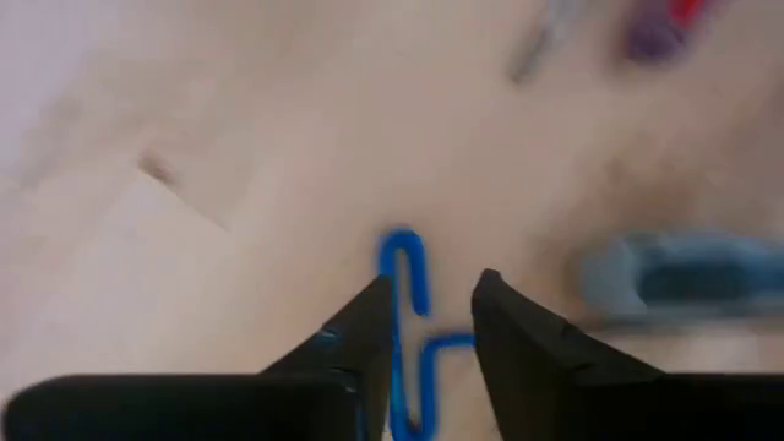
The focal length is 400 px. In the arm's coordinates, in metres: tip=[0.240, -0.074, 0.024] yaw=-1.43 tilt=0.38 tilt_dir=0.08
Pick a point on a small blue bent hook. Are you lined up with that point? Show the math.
Small blue bent hook: pixel (419, 279)
Where the gripper would land: (421, 280)
Offset right in the picture ≈ -0.001 m
Offset up in the picture ≈ 0.000 m
Picture right, in the arm's axes = (cos(yaw), sin(yaw)) = (cos(-1.43), sin(-1.43)) = (0.140, -0.990)
Picture up, in the arm's axes = (-sin(yaw), cos(yaw)) = (0.990, 0.140)
Move = offset right · picture right + offset up · picture up = -0.001 · (0.140, -0.990) + 0.000 · (0.990, 0.140) = (0.000, 0.001) m
Goal = tip + move = (0.240, -0.074) + (0.000, 0.001) = (0.240, -0.073) m
Length of the move = √(0.000² + 0.001²) = 0.001 m
Lined up (within 0.02 m)? 0.001 < 0.02, so yes
